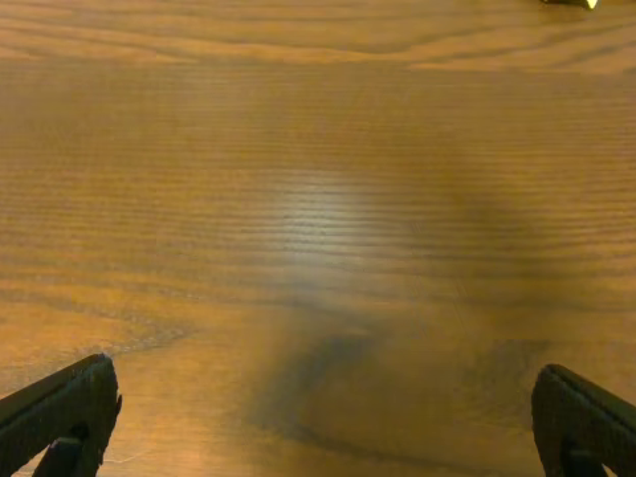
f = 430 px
(1) How far is pixel (422, 280) from me, looking through this camera? (Unit: inches) Round it.
Solution: 8 inches
(2) I want the one farther from the camera, pixel (632, 349) or pixel (138, 105).
Solution: pixel (138, 105)
(3) Based on this photo, what's the distance between pixel (476, 355) and pixel (626, 322)? (Unit: inches) Round it.
Solution: 3 inches
(4) Let me know the depth of pixel (60, 259). (Unit: inches) Round it.
Solution: 8 inches
